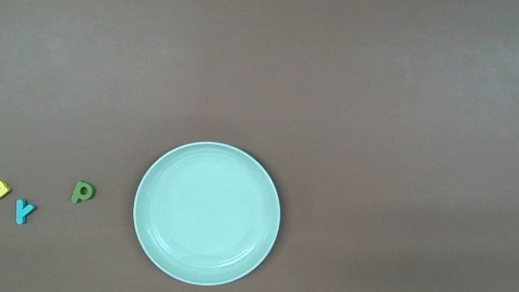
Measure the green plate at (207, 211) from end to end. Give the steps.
Real span: about 20.0 cm
Edges: (133, 214), (280, 214)
Apparent span = 280 - 133 = 147 px
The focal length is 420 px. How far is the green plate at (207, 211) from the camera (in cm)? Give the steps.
Depth = focal length * real span / apparent span = 420 * 20.0 / 147 = 57.1 cm
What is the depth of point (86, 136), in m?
0.585
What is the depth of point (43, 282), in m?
0.603
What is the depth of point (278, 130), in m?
0.589
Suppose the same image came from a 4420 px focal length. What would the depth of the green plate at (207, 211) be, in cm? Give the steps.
Depth = focal length * real span / apparent span = 4420 * 20.0 / 147 = 601.4 cm
